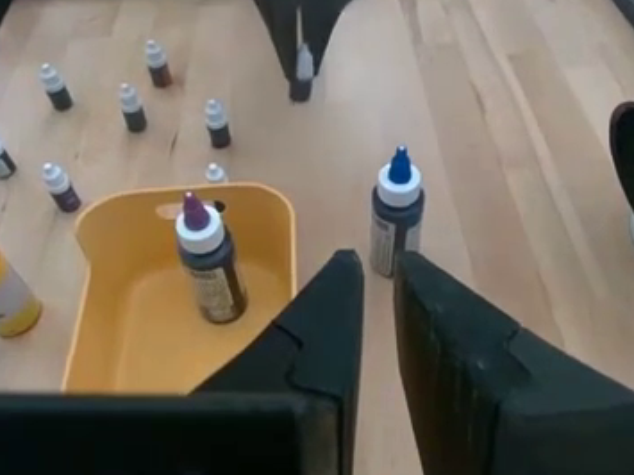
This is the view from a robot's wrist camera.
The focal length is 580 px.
- is the larger purple-tipped bottle located at (206, 247) left of your jaws? Reply YES or NO.
= YES.
- Would the blue-topped bottle located at (397, 193) be too far for the gripper if its fingertips can move just 60 cm? Reply YES or NO.
= NO.
